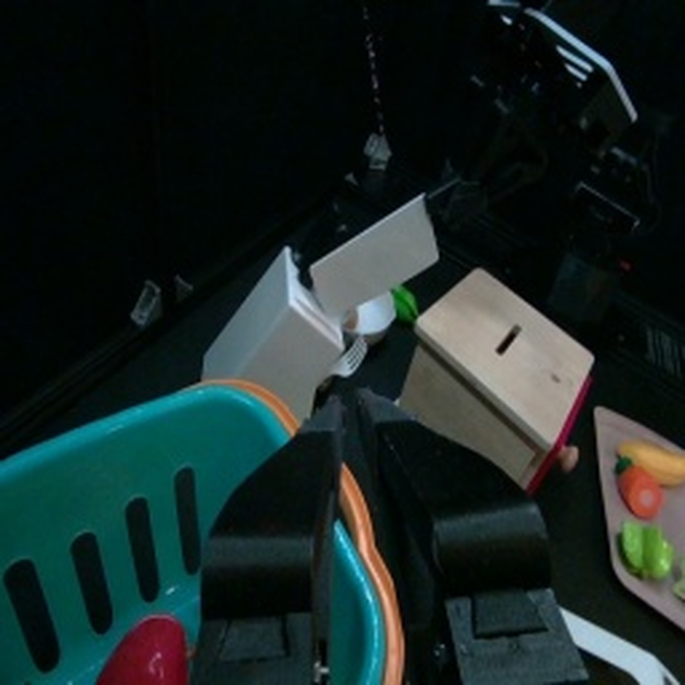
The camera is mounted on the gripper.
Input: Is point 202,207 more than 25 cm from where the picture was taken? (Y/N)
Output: Y.
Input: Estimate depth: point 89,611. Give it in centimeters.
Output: 28.8 cm.
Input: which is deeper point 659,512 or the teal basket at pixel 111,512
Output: Point 659,512.
